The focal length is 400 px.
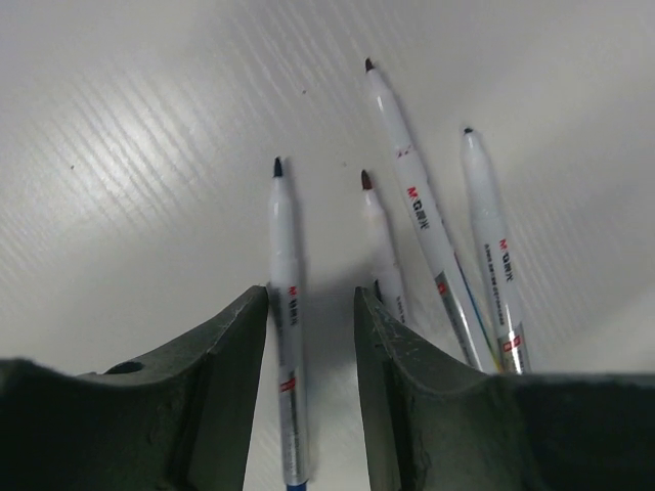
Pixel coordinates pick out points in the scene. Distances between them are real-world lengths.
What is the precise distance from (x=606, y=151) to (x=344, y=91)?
91 millimetres

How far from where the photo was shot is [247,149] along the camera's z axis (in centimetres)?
14.1

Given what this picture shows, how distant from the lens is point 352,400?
15.9 centimetres

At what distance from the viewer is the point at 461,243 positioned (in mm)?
143

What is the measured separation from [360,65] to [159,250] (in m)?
0.10

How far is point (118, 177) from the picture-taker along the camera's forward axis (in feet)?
0.48

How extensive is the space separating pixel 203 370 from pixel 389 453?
0.123 feet

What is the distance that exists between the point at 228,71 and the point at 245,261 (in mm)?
67

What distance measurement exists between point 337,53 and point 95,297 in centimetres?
12.8

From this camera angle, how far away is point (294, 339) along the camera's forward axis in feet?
0.49

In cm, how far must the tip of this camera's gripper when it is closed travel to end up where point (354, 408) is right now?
4.8

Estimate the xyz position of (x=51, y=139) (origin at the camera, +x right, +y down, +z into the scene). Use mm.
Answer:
(-100, -40, 144)

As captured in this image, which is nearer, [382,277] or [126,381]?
[126,381]

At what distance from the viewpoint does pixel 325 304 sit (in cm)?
15.1

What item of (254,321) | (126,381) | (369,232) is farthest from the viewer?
(369,232)

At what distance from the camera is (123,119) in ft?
0.46

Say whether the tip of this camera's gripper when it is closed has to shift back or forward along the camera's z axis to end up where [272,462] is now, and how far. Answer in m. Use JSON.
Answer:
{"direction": "forward", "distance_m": 0.019}

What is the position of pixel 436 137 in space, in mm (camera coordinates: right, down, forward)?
(38, -38, 136)

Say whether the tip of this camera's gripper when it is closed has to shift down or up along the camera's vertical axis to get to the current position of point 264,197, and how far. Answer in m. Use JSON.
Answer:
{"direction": "up", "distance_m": 0.037}

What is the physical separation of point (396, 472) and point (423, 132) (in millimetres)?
106

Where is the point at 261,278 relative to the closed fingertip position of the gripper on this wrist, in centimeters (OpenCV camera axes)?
(-2.6, -0.7, 0.1)

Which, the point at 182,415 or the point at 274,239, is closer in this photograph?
the point at 182,415

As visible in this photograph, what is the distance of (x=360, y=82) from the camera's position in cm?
13.4

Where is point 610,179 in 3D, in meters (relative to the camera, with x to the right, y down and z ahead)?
(0.097, -0.024, 0.136)

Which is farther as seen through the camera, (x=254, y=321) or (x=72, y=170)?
(x=72, y=170)

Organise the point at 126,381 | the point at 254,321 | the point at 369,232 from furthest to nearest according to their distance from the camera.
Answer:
the point at 369,232 → the point at 254,321 → the point at 126,381

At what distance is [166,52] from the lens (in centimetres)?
13.6
